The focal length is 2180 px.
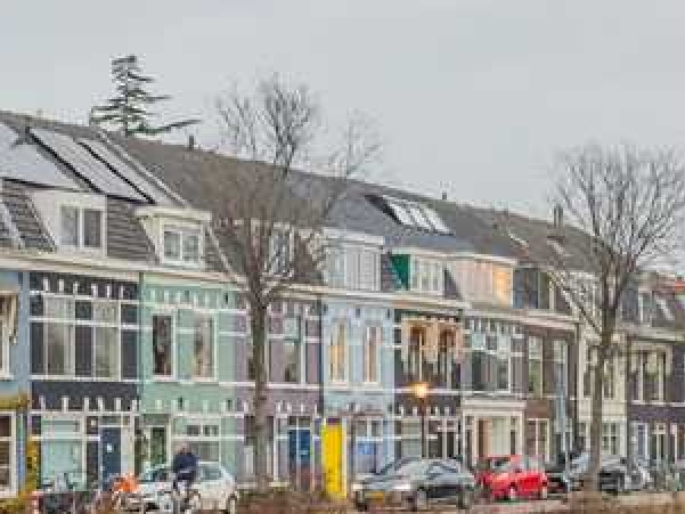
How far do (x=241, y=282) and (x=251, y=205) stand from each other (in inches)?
214

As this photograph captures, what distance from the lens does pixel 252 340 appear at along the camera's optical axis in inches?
2748

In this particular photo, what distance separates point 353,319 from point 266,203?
1595 centimetres

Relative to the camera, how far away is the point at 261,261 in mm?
61997

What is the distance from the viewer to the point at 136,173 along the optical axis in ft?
223

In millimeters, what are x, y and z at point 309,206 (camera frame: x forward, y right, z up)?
(68996, -1047, 1573)

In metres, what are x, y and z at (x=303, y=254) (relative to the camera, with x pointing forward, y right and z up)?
(64.59, -1.15, 0.06)

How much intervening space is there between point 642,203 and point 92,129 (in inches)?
831

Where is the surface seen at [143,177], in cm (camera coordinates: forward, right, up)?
(6809, -621, 248)

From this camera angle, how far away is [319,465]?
72.3 metres

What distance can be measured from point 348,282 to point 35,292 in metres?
19.2

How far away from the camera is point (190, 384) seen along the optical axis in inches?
2619

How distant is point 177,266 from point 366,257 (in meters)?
14.2

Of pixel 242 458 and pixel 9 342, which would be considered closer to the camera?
pixel 9 342

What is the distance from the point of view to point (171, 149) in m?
73.5

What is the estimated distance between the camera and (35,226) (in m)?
60.8

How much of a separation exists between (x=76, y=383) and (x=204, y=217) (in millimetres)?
8336

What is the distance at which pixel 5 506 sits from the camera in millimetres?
55330

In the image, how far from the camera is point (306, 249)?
215 feet
